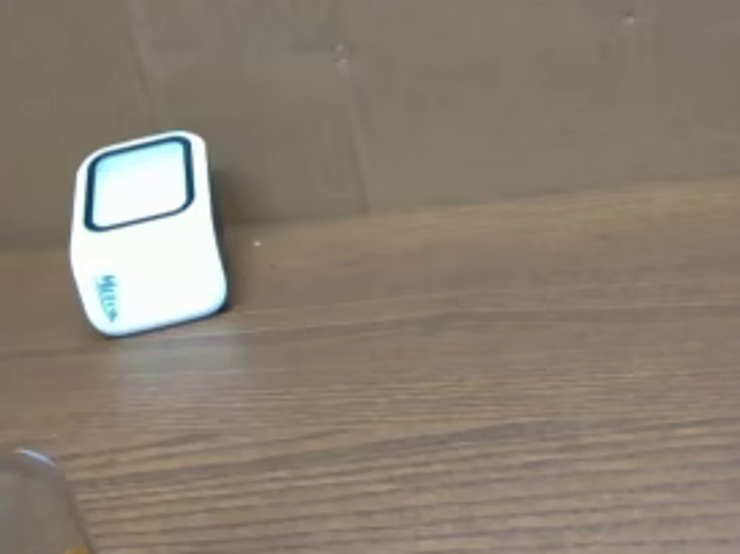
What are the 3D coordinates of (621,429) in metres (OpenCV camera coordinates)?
(0.109, 0.066, 0.389)

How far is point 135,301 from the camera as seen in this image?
54.4 cm

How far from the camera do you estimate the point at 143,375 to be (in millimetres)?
509

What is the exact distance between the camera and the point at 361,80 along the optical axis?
613 mm

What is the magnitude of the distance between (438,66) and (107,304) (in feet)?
0.874

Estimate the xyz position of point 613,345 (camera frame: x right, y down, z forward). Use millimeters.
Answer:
(122, 34, 447)

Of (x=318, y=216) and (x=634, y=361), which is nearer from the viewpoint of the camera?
(x=634, y=361)

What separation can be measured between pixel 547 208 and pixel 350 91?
6.25 inches

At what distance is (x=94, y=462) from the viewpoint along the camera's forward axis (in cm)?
44.5

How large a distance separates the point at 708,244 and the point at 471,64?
194mm

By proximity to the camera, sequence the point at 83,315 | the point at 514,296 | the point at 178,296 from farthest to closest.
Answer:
1. the point at 83,315
2. the point at 178,296
3. the point at 514,296

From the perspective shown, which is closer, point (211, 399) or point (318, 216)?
point (211, 399)

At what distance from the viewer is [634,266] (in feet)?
1.680

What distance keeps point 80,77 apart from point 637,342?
449mm

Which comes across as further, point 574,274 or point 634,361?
point 574,274

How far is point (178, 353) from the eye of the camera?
20.63 inches

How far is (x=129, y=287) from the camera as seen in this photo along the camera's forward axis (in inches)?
21.28

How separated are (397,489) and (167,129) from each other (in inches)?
15.09

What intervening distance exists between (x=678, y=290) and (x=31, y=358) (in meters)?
0.388

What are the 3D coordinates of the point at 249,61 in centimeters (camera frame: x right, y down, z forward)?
(-8.5, -15.3, 62.3)

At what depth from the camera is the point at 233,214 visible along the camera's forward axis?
2.261 feet

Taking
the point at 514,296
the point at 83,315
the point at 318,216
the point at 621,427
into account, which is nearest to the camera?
the point at 621,427

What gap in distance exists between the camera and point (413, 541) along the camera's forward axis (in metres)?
0.355
